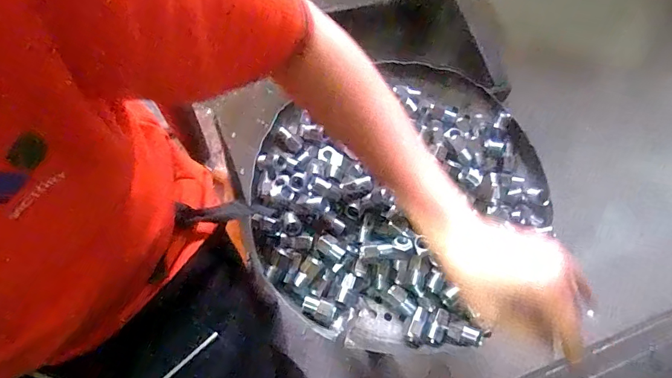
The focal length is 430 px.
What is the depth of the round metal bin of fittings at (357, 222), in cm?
56.5
